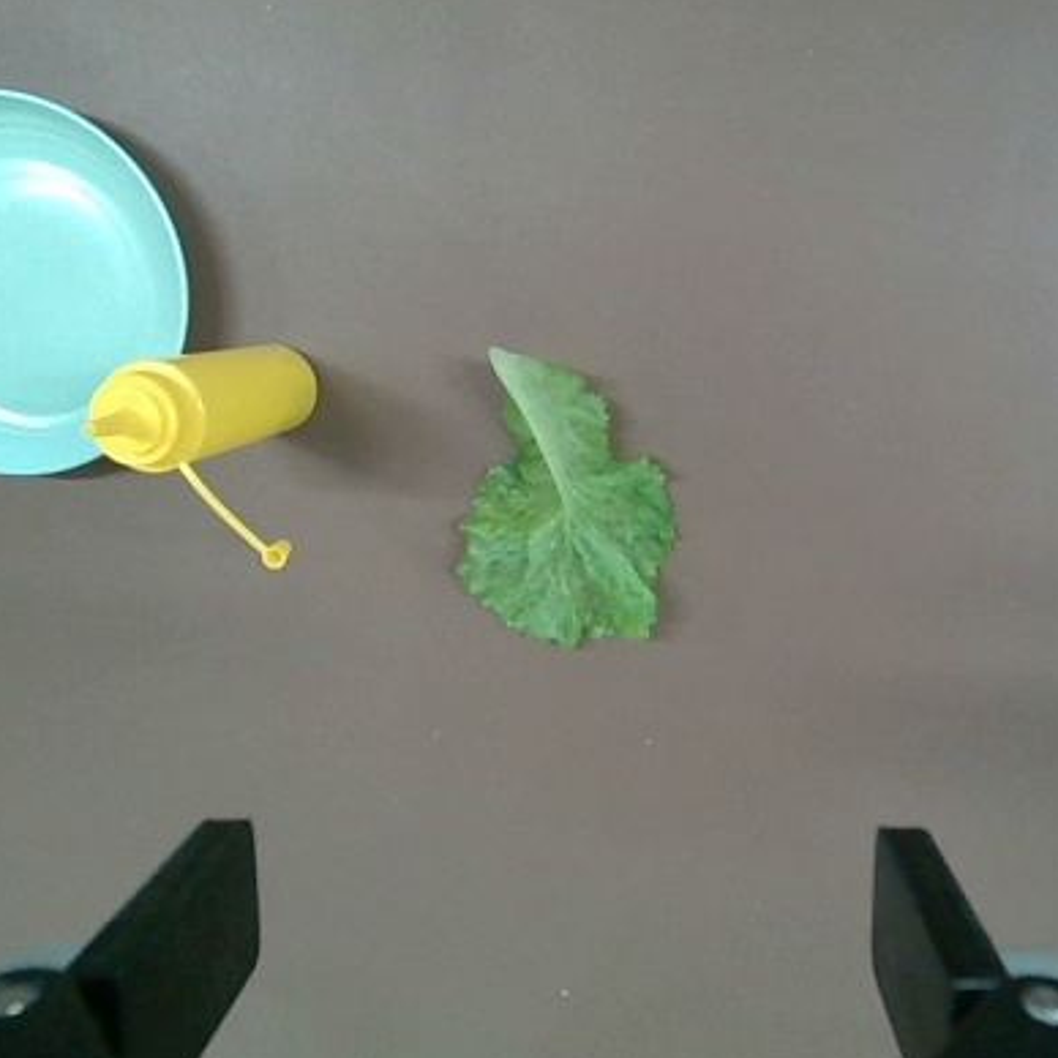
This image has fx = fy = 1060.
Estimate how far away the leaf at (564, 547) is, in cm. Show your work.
Physical span: about 14.3 cm
Edge pixels: (550, 640), (591, 387)
Span in the image = sqrt((591 - 550)^2 + (640 - 387)^2) = 256 px
Depth = focal length * physical span / span in the image = 1060 * 14.3 / 256 = 59.2 cm
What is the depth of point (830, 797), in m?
0.598
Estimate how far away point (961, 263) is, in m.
0.543
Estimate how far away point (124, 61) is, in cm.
54.6
